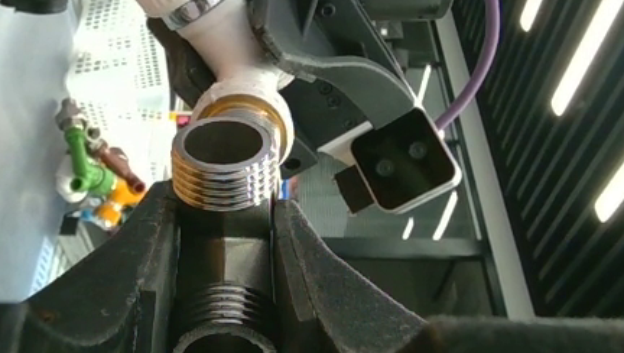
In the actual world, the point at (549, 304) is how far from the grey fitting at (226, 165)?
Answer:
About 4.21 metres
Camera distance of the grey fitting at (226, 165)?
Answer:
About 0.12 metres
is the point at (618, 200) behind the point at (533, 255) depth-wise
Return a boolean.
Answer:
False
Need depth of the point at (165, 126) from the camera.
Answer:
About 1.12 metres
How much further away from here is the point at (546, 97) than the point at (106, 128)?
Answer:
About 3.12 metres
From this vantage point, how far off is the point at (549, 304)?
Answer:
About 4.01 metres
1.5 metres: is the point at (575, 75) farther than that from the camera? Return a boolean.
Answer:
True
